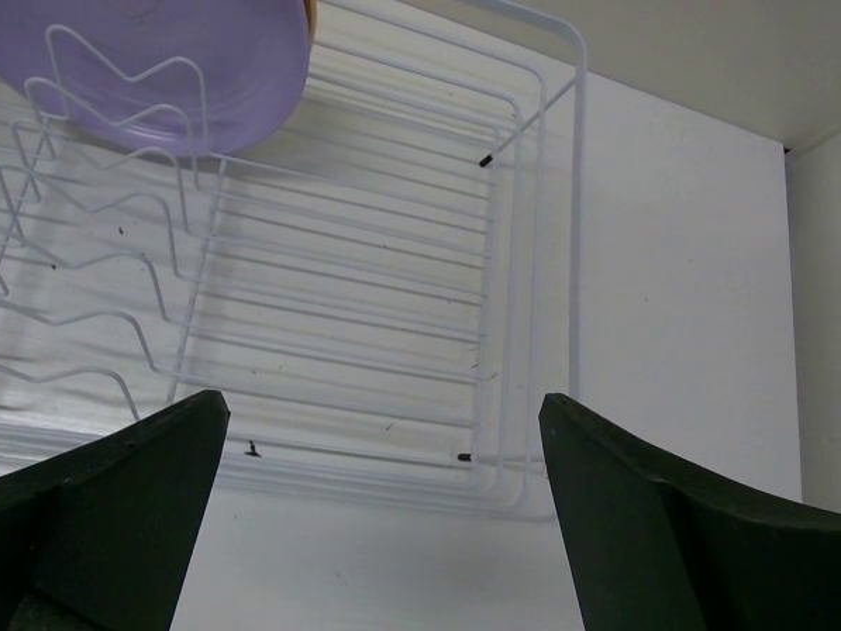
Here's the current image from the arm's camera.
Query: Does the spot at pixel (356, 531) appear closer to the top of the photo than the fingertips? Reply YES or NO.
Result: NO.
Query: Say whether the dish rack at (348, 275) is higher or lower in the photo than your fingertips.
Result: Higher.
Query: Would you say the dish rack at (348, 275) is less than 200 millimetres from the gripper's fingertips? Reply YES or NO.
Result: NO.
